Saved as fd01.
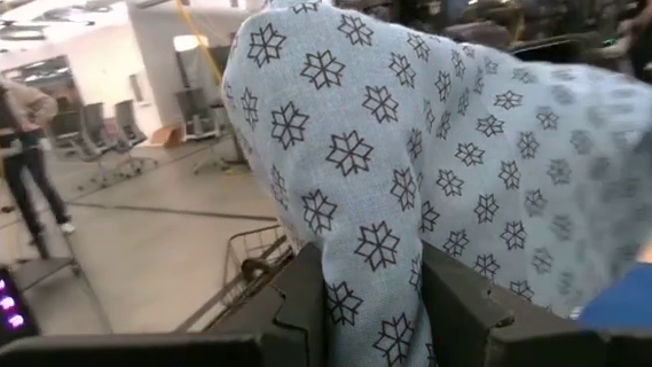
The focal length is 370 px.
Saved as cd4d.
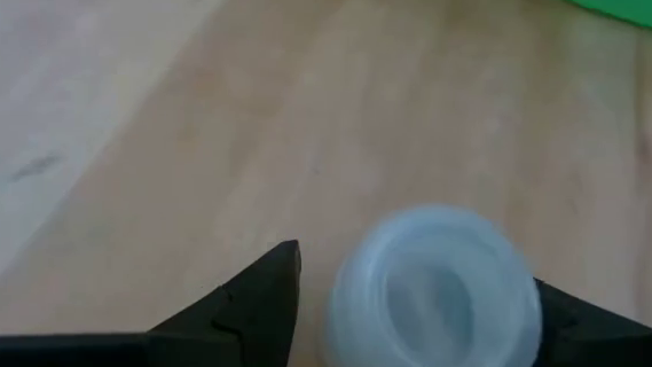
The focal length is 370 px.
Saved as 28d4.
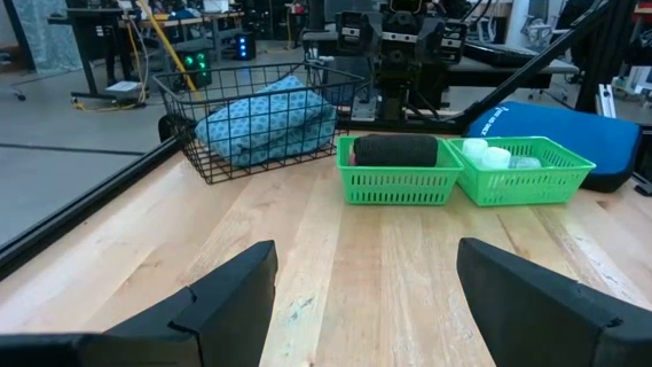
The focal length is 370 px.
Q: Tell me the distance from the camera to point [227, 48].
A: 5.73 m
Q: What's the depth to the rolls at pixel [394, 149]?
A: 0.48 m
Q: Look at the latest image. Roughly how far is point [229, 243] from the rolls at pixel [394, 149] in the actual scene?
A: 0.23 m
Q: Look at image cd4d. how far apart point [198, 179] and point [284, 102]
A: 0.05 m
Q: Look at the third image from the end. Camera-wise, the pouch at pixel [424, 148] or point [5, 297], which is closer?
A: the pouch at pixel [424, 148]
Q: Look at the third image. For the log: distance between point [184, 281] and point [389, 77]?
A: 0.52 m
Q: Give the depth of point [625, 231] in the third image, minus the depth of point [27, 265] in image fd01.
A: -2.51 m
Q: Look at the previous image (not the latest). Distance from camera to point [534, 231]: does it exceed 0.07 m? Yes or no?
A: yes
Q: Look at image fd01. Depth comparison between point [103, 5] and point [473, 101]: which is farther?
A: point [103, 5]
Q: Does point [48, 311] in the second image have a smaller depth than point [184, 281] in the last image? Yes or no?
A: yes
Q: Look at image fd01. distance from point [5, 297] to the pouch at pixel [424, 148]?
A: 2.84 m
